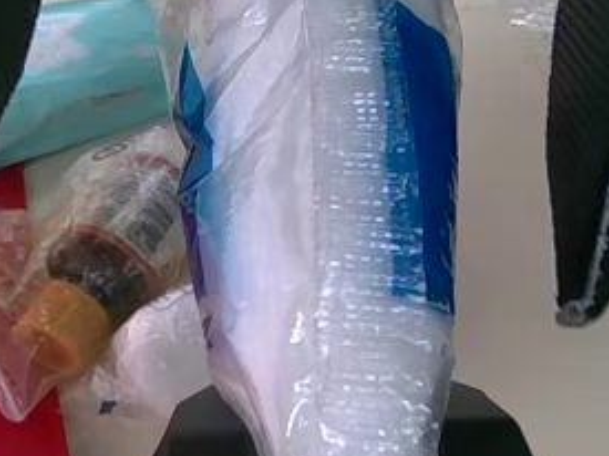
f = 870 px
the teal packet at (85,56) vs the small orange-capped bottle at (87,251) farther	The teal packet
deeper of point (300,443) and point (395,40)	Point (395,40)
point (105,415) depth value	193 mm
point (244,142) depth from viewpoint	86 mm
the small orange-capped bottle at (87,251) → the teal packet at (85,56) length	83 mm
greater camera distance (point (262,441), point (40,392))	Point (40,392)
